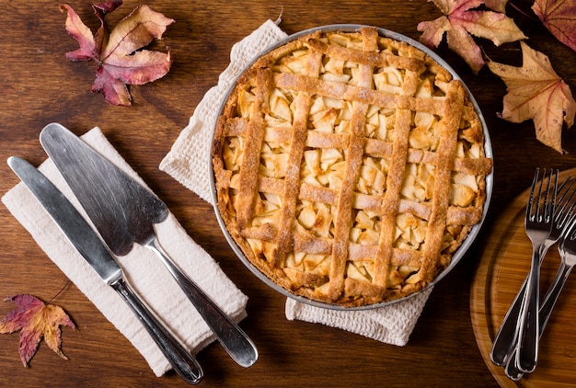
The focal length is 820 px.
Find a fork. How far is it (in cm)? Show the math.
Position in the image: (532, 292)
Opposite edges: (524, 371), (545, 171)
Size in pixels = √((545 − 524)² + (371 − 171)²) = 201 px
Physical size ≈ 18.3 cm
Depth = focal length × physical size / size in pixels = 820 × 18.3 / 201 = 74.7 cm
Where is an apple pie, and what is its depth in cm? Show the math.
Position in the image: (349, 167)
Opposite edges: (258, 60), (440, 272)
Size in pixels = √((440 − 258)² + (272 − 60)²) = 279 px
Physical size ≈ 24.4 cm
Depth = focal length × physical size / size in pixels = 820 × 24.4 / 279 = 71.7 cm
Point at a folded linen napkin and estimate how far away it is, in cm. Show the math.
Position in the image: (199, 180)
Opposite edges: (204, 97), (389, 343)
Size in pixels = √((389 − 204)² + (343 − 97)²) = 308 px
Physical size ≈ 29.4 cm
Depth = focal length × physical size / size in pixels = 820 × 29.4 / 308 = 78.3 cm
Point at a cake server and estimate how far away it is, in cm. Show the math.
Position in the image: (133, 224)
Opposite edges: (47, 125), (253, 362)
Size in pixels = √((253 − 47)² + (362 − 125)²) = 314 px
Physical size ≈ 30.0 cm
Depth = focal length × physical size / size in pixels = 820 × 30.0 / 314 = 78.3 cm
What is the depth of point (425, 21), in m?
0.775
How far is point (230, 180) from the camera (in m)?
0.714
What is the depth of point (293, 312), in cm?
77.8
